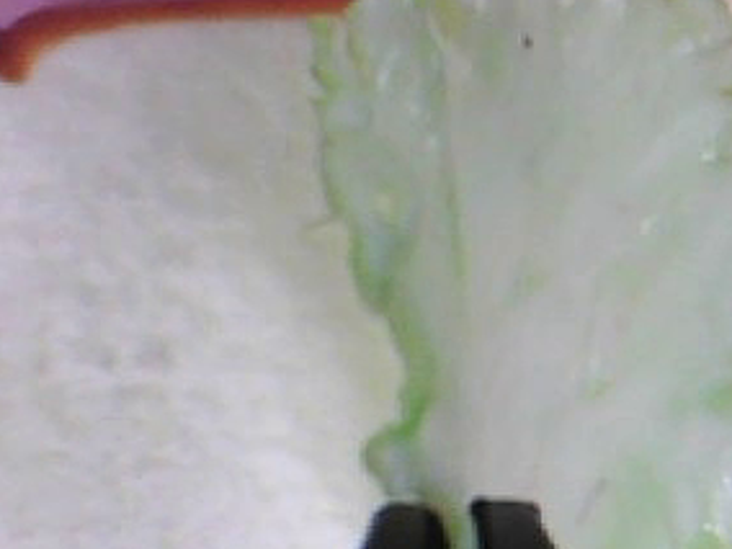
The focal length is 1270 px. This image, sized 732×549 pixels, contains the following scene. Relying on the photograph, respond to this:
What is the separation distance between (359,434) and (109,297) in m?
0.038

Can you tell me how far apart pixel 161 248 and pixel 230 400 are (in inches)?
0.87

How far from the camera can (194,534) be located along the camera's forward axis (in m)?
0.172

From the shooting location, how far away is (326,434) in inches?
6.75

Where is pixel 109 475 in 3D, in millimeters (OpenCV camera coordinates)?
(-33, 26, 169)

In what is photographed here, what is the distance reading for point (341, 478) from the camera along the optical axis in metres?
0.173

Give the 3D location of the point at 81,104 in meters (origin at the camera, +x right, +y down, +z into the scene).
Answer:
(-0.035, -0.021, 0.158)

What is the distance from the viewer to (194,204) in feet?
0.538

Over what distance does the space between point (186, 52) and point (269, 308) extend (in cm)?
3.4

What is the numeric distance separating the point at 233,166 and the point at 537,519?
0.232 ft

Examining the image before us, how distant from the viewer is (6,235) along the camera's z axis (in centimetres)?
16.1

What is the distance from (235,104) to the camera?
0.535 feet

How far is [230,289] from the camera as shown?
16.7cm

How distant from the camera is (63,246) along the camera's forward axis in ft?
0.532

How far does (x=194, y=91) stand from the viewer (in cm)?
16.2

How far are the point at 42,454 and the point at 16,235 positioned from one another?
0.029m

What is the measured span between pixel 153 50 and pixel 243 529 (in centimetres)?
6.4

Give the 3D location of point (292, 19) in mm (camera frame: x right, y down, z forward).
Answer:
(-9, -33, 163)
